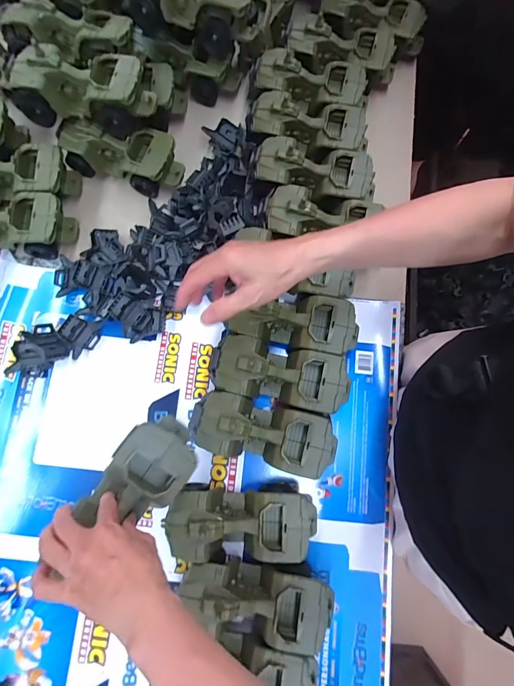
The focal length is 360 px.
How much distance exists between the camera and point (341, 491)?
504 mm

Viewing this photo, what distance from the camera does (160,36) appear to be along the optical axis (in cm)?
55.6

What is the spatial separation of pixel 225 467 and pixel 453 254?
0.393 meters

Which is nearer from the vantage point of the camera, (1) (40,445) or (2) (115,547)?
(2) (115,547)

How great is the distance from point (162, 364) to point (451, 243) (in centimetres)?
40.4

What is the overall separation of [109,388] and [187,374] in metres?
0.118

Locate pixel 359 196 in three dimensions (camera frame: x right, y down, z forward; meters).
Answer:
(0.150, -0.215, 0.522)

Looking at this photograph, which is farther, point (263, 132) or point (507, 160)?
point (507, 160)

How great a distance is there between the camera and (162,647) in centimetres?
26.6

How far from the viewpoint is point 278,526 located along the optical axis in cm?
45.8

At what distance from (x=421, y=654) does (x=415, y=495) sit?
1058mm

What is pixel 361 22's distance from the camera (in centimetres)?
59.8

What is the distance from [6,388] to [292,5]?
0.769 m

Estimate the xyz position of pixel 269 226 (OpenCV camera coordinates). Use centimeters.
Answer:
(1.9, -17.0, 51.8)

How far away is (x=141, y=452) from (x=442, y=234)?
1.220 ft

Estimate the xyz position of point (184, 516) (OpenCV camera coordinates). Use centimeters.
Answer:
(-8.8, 21.1, 43.3)

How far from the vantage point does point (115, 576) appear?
0.964 feet

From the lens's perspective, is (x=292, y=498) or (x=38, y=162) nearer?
(x=292, y=498)

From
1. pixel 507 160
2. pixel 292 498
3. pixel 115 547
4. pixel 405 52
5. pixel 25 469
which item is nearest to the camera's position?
pixel 115 547

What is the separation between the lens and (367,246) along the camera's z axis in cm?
34.0

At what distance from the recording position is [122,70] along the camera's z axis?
46.9 centimetres

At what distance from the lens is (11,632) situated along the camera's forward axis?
18.25 inches

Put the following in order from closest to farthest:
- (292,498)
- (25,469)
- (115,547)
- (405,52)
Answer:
(115,547), (292,498), (25,469), (405,52)
